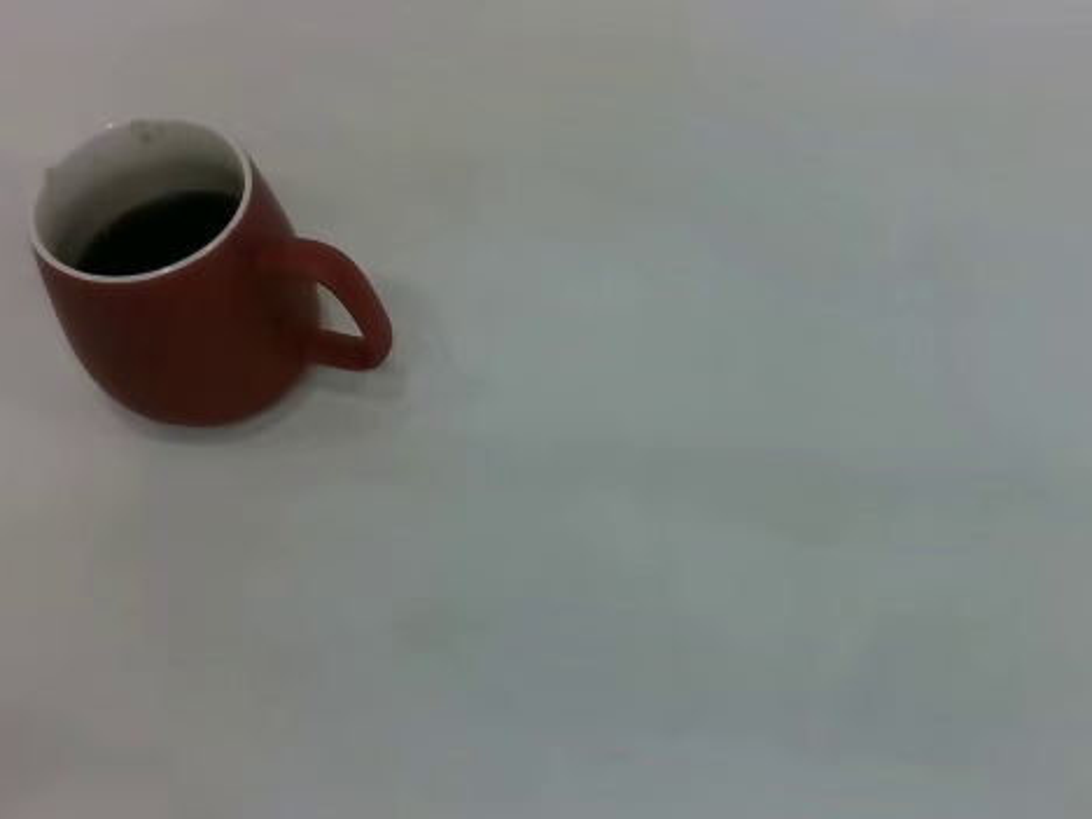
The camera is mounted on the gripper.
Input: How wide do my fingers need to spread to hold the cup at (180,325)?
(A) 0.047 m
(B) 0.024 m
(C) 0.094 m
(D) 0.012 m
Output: C
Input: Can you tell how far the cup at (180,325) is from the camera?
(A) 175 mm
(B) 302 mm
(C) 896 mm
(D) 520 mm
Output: D
